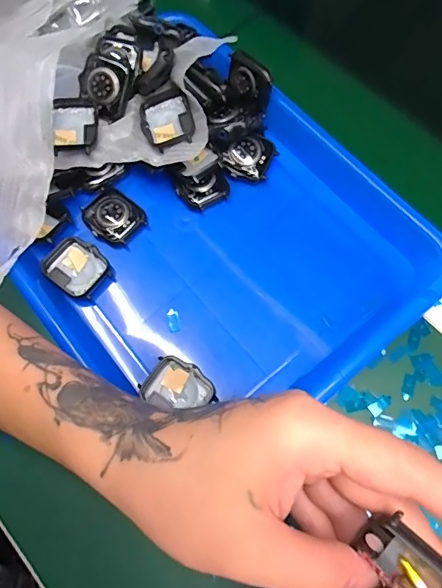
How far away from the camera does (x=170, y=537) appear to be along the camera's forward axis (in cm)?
16.3

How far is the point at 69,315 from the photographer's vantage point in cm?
31.6

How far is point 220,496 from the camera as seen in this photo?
157 millimetres

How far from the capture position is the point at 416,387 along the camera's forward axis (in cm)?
30.0

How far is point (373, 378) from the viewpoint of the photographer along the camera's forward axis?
0.305m

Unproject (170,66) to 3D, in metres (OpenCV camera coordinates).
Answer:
(-0.037, -0.170, 0.326)

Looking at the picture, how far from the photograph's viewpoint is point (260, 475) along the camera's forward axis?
15.8cm

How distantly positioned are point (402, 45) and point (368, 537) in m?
0.880

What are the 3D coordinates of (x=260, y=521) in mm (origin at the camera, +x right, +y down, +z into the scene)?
(14, 83, 160)

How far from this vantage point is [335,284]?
32.6 cm

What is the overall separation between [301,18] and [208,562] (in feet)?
2.885

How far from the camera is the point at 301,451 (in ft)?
0.514

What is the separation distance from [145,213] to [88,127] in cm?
7.5

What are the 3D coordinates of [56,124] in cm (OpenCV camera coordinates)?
(-12.2, -12.6, 32.5)

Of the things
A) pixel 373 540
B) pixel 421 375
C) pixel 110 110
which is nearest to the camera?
pixel 373 540

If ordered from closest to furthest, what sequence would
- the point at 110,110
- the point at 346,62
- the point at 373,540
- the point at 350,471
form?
1. the point at 350,471
2. the point at 373,540
3. the point at 110,110
4. the point at 346,62

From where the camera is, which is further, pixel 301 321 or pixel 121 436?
pixel 301 321

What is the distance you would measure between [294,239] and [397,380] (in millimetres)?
127

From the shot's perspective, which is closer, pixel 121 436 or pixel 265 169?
pixel 121 436

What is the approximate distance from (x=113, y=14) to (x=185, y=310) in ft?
0.812

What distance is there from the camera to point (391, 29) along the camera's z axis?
786mm

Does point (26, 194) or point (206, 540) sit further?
point (26, 194)

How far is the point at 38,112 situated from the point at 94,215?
0.079 m
